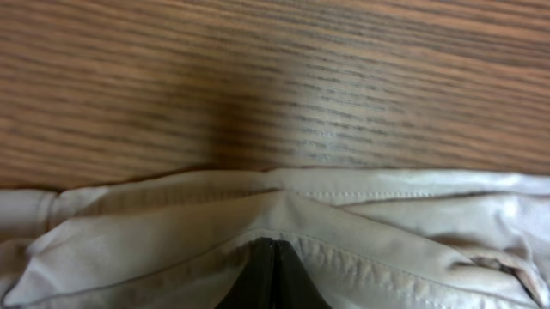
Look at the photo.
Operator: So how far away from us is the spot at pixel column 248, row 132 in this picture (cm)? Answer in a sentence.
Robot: Seen from the camera, the spot at pixel column 248, row 132 lies at a depth of 10.4 cm.
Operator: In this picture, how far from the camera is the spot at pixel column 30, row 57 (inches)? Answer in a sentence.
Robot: The camera sees the spot at pixel column 30, row 57 at a depth of 3.9 in.
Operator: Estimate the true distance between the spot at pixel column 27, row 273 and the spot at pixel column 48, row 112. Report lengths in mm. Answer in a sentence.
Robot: The actual distance between the spot at pixel column 27, row 273 and the spot at pixel column 48, row 112 is close to 59 mm.
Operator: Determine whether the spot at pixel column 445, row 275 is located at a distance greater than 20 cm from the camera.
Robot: no
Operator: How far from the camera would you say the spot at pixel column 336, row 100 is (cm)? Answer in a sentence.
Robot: Along the camera's viewing axis, the spot at pixel column 336, row 100 is 10.4 cm out.
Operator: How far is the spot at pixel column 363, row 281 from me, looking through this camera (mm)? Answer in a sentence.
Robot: The depth of the spot at pixel column 363, row 281 is 107 mm.
